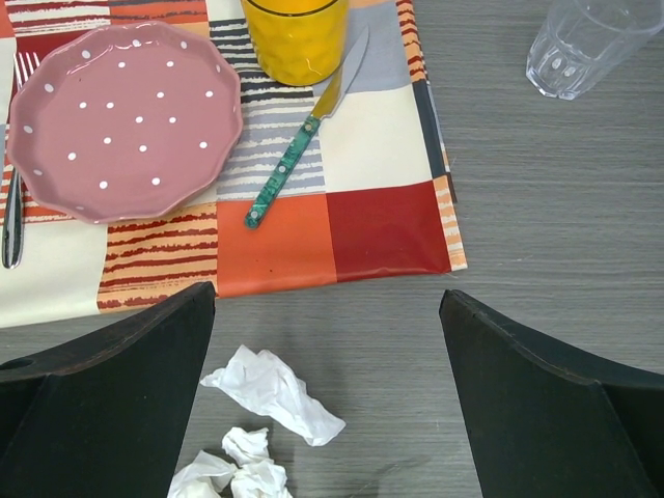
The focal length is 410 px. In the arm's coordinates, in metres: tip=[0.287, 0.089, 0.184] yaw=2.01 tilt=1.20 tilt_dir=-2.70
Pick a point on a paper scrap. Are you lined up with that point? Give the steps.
Paper scrap: at (259, 381)
Where the gripper would land if lowered straight down: (332, 343)
Offset right in the picture: about -0.045 m
Offset up in the picture: about -0.028 m
Picture right, in the arm's axes = (cos(yaw), sin(yaw)) = (cos(2.01), sin(2.01)) = (-0.425, 0.905)
Picture up, in the arm's axes = (-sin(yaw), cos(yaw)) = (-0.905, -0.425)
Move = offset right * picture right + offset up * picture up = -0.045 * (-0.425, 0.905) + (-0.028) * (-0.905, -0.425) = (0.044, -0.029) m
Target = tip + move = (0.287, 0.089) + (0.044, -0.029) = (0.331, 0.060) m
Distance to move = sqrt(0.044^2 + (-0.029)^2) = 0.053 m
Lined up (within 0.02 m)? 0.053 >= 0.02, so no
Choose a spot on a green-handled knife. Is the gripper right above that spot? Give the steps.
Green-handled knife: at (326, 106)
Where the gripper would land if lowered straight down: (332, 343)
Offset right in the picture: about -0.007 m
Offset up in the picture: about 0.207 m
Picture right, in the arm's axes = (cos(yaw), sin(yaw)) = (cos(2.01), sin(2.01)) = (-0.425, 0.905)
Picture up, in the arm's axes = (-sin(yaw), cos(yaw)) = (-0.905, -0.425)
Move = offset right * picture right + offset up * picture up = -0.007 * (-0.425, 0.905) + 0.207 * (-0.905, -0.425) = (-0.184, -0.094) m
Target = tip + move = (0.287, 0.089) + (-0.184, -0.094) = (0.103, -0.005) m
Distance to move = sqrt((-0.184)^2 + (-0.094)^2) = 0.207 m
Lined up (within 0.02 m)? 0.207 >= 0.02, so no
